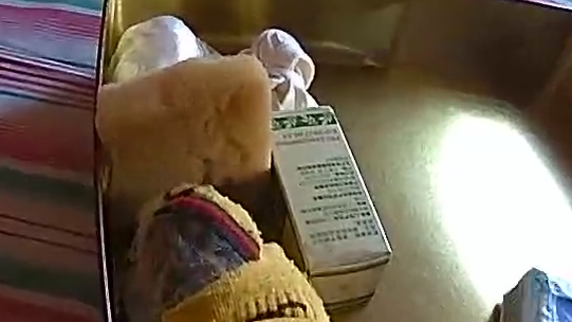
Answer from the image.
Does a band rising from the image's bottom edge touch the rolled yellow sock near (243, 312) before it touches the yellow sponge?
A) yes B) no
A
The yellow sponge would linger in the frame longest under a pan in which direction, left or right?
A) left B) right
A
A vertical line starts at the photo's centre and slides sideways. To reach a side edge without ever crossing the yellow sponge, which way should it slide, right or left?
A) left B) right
B
